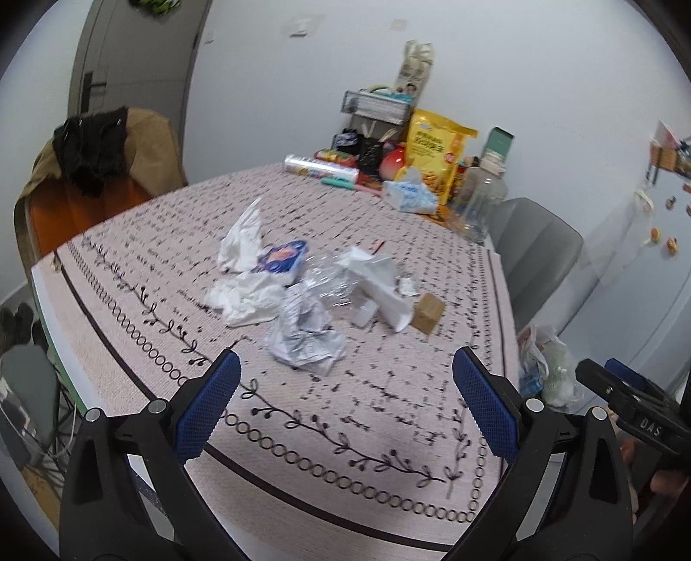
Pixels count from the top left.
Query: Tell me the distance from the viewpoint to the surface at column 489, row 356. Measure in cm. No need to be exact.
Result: It's roughly 30 centimeters from the lens.
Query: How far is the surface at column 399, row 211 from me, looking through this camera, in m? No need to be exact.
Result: Depth: 0.64 meters.
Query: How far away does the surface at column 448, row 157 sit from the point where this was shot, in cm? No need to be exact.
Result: It's 72 centimeters away.
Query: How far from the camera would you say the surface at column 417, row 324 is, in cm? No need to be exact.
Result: Depth: 31 centimeters.
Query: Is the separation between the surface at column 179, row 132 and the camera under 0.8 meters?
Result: No
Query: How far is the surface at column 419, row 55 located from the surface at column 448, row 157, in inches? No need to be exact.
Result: About 17 inches apart.
